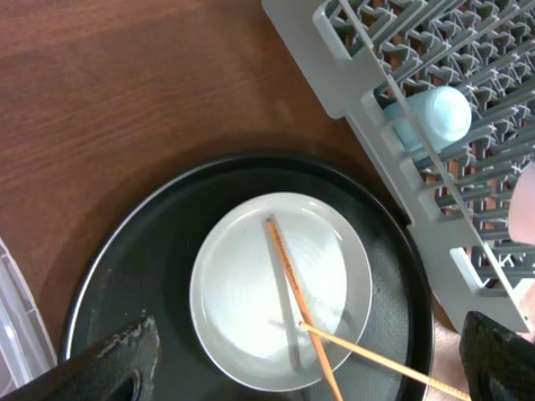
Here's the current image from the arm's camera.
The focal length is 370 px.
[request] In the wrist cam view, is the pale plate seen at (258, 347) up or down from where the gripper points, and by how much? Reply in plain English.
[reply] In the tool frame, the up-or-down offset from the tool line to the pale plate seen at (258, 347) is 206 mm down.
